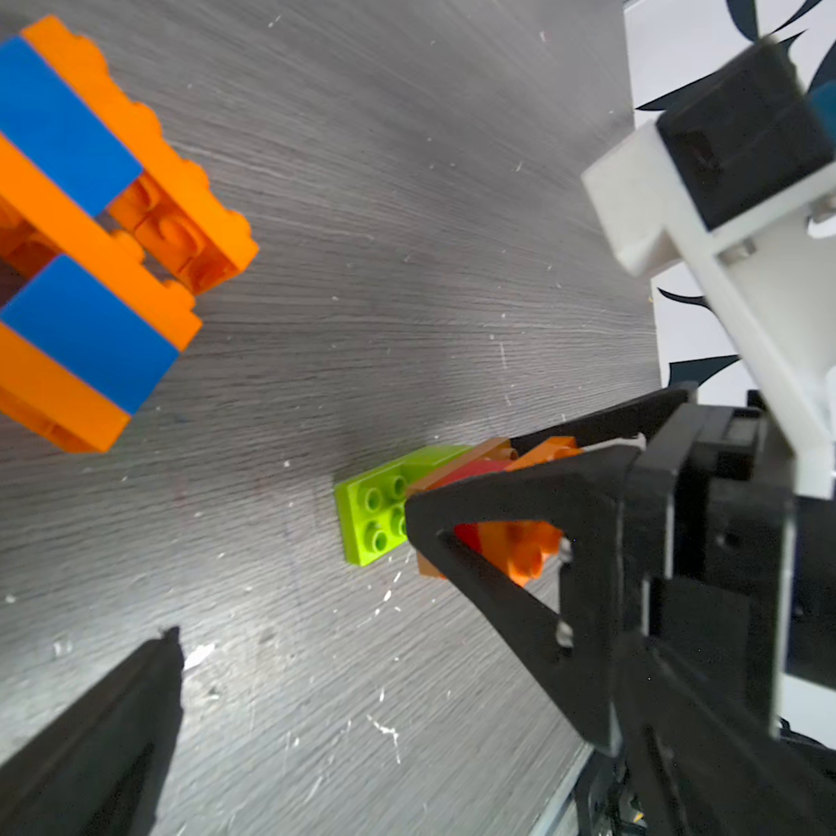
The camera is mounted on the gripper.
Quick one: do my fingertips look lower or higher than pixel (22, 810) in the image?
Higher
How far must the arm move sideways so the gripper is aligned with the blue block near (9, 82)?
79 mm left
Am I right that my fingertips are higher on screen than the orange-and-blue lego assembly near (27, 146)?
No
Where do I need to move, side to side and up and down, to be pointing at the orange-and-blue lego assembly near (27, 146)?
77 mm left; 89 mm up
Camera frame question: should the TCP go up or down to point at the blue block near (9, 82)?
Up
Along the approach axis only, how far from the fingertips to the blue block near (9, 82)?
54 mm
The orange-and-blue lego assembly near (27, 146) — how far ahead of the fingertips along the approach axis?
49 mm
